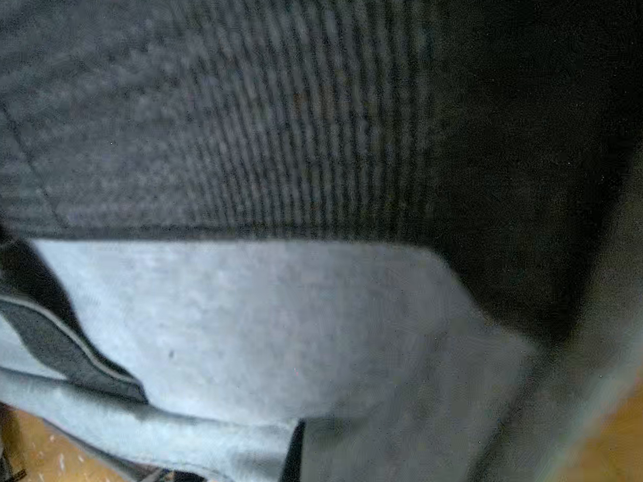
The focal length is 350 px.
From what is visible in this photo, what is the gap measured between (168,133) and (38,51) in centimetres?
2.4

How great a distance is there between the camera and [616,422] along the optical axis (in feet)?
0.227

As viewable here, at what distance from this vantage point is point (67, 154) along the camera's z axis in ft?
0.185

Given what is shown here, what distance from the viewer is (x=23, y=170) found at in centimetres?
6.0

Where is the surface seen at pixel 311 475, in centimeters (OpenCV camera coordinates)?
(-0.2, 4.8, 7.5)

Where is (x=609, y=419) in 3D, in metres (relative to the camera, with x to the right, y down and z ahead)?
(0.054, 0.032, 0.069)

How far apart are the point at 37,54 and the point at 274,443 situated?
10.5 centimetres

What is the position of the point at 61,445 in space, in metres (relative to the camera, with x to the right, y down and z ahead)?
(-0.188, 0.138, 0.237)

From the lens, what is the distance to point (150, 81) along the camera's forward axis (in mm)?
49

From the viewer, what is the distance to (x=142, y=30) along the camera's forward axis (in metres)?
0.047

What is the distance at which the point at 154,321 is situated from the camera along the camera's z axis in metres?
0.075

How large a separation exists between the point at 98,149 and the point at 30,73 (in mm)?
15

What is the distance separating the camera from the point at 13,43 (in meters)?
0.052

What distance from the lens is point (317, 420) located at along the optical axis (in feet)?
0.285

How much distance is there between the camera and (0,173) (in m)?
0.061
